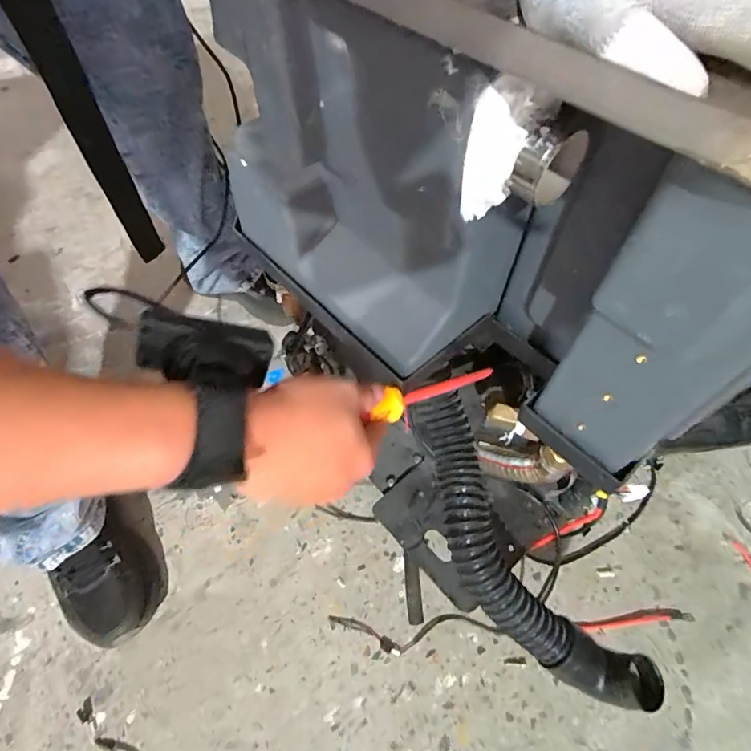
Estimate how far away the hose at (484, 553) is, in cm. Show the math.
Edge pixels: (419, 404), (643, 712)
Actual size ≈ 35.2 cm
Size in the image = sqrt((643 - 419)^2 + (712 - 404)^2) = 381 px
Focal length ≈ 460 px
Depth = focal length * actual size / size in the image = 460 * 35.2 / 381 = 42.5 cm
